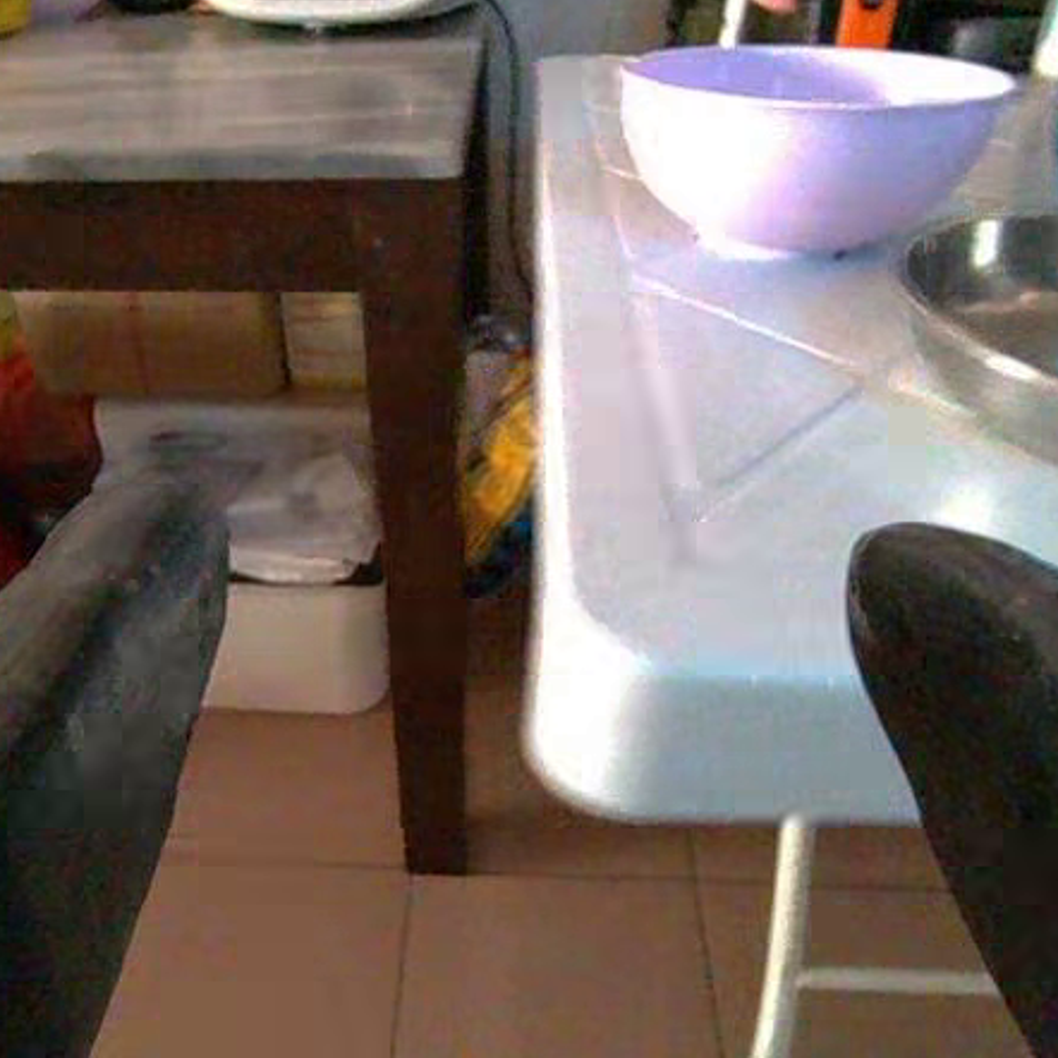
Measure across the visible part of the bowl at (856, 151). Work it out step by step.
Real span ~ 12.2 cm
Edges: (630, 151), (980, 151)
Span in the image = 980 - 630 = 350 px
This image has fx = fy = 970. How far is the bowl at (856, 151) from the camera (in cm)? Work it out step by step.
Distance from the camera = focal length * real span / span in the image = 970 * 12.2 / 350 = 33.8 cm
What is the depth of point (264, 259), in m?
0.58
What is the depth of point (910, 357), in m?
0.29
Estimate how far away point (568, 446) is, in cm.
25.6
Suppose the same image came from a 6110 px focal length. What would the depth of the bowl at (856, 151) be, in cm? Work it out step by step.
Distance from the camera = focal length * real span / span in the image = 6110 * 12.2 / 350 = 213.0 cm
